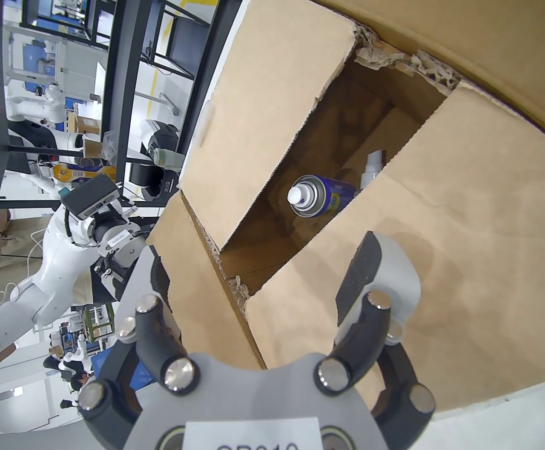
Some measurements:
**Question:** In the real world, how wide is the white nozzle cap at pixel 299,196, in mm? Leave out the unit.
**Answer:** 24

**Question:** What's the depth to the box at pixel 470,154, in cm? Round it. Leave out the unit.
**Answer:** 8

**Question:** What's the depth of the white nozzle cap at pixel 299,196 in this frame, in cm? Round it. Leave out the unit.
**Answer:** 20

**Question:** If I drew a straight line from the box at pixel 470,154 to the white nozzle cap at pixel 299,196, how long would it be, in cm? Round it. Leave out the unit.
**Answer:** 13

